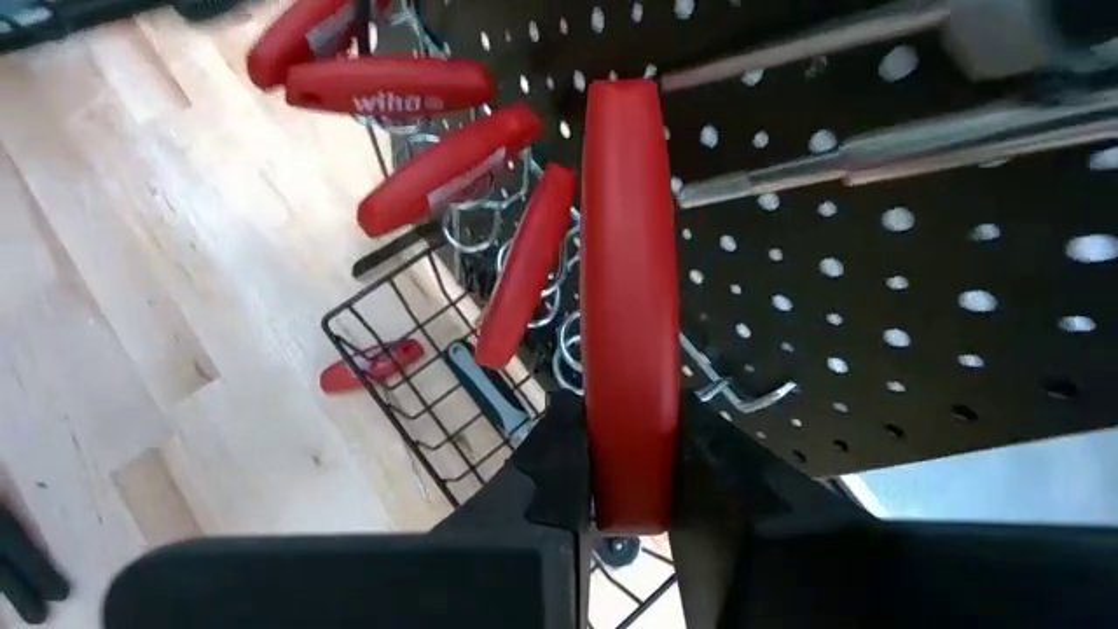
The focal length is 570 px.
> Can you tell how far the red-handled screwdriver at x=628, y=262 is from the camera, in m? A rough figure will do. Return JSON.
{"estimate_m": 0.09}
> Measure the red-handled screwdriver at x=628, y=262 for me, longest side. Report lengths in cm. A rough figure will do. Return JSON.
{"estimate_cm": 8}
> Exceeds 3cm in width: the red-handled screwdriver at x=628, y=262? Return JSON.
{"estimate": false}
